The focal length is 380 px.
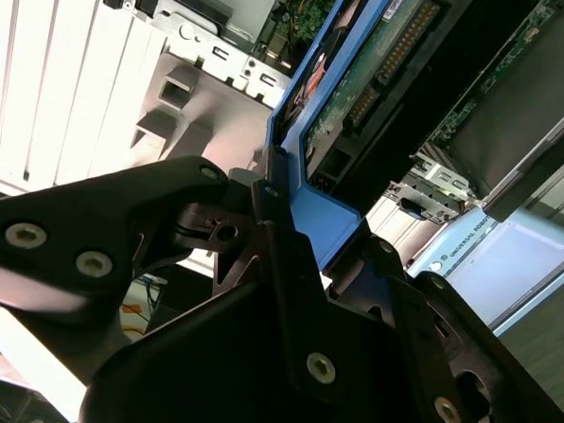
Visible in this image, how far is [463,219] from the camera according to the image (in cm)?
48.7

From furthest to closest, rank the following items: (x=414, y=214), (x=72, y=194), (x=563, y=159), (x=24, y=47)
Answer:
(x=24, y=47) → (x=414, y=214) → (x=563, y=159) → (x=72, y=194)

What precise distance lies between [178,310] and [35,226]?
1316mm

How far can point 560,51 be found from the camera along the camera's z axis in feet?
1.115

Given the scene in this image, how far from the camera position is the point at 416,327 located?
0.292 ft

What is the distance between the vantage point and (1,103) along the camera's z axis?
466 mm

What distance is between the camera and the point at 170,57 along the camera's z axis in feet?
1.387

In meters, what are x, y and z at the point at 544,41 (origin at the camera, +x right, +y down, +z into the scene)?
(0.264, -0.171, 0.373)

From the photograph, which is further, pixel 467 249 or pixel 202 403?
pixel 467 249

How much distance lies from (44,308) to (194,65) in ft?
1.362

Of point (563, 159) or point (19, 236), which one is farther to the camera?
point (563, 159)

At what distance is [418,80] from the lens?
116 millimetres

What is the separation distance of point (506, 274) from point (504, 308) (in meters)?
0.076

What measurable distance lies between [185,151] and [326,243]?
0.299m

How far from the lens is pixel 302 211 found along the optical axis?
13.3cm

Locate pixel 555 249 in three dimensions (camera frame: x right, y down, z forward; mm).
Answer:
(383, 53, 521)

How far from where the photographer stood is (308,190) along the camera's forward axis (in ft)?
0.426

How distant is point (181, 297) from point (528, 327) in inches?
68.32

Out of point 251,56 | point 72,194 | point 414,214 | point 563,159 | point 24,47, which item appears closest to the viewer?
point 72,194

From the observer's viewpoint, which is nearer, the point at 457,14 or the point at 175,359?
the point at 175,359

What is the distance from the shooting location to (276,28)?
1.278ft

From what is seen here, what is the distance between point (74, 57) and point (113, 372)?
1.566 ft

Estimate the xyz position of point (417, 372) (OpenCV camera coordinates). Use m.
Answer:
(0.028, 0.033, 0.076)
